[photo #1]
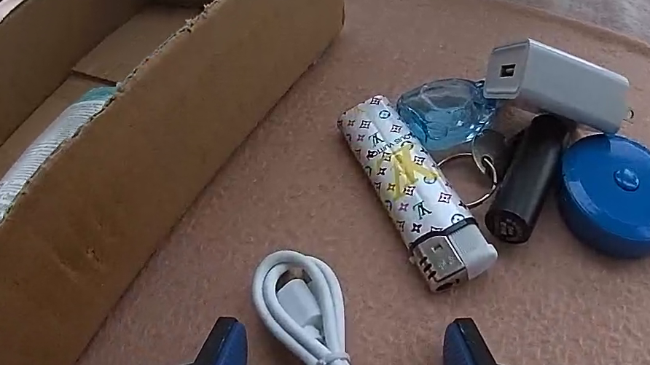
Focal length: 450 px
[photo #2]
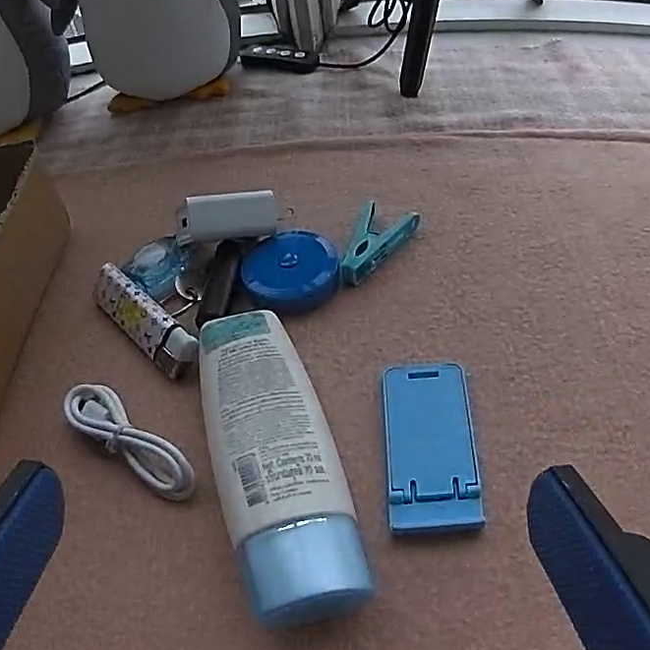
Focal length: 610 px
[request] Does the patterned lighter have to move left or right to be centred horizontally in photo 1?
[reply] left
